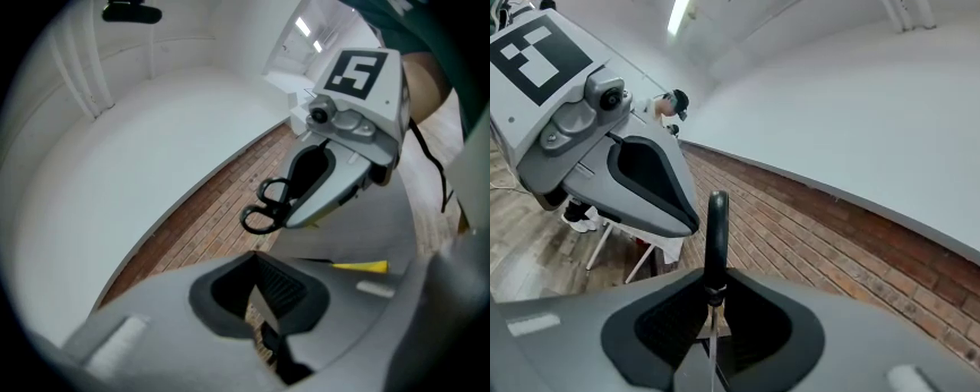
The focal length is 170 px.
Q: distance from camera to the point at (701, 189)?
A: approx. 190.7 cm
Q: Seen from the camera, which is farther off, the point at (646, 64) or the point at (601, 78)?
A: the point at (646, 64)
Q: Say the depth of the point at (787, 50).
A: approx. 194.4 cm
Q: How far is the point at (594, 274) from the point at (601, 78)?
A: approx. 164.2 cm
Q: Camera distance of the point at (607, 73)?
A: approx. 8.1 cm
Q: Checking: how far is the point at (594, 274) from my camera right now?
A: approx. 108.8 cm
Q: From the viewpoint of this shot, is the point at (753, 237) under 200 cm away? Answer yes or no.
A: yes
